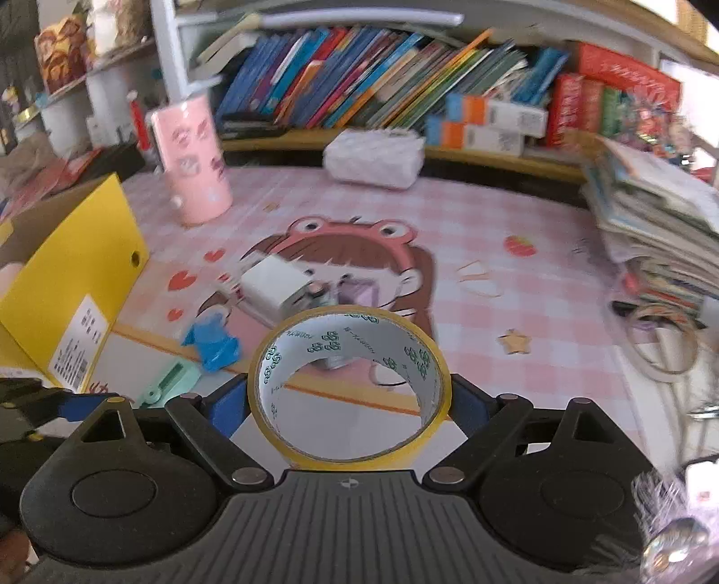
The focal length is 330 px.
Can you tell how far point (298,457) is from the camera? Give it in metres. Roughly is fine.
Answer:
0.10 metres
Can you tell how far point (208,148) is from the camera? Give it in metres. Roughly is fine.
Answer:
0.35 metres
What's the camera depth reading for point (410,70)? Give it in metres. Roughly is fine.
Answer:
0.43 metres
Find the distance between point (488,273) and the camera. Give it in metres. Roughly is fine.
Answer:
0.29 metres
